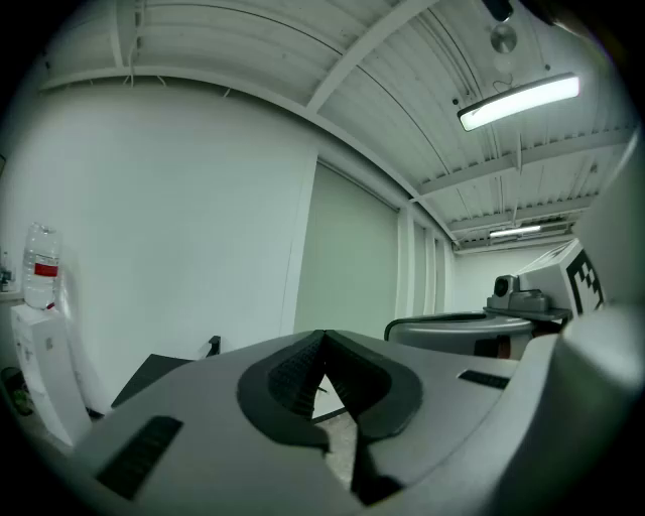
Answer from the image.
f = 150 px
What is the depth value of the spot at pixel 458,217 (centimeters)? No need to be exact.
Roughly 261 centimeters from the viewpoint.
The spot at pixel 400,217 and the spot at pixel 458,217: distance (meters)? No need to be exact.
About 1.78 meters, straight-line.
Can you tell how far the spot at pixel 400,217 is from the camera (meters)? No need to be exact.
The depth is 2.21 meters.
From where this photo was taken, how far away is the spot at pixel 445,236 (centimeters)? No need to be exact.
The camera is 332 centimeters from the spot at pixel 445,236.
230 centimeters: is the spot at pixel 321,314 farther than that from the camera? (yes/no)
No.
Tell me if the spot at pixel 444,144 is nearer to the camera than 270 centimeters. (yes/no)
Yes.
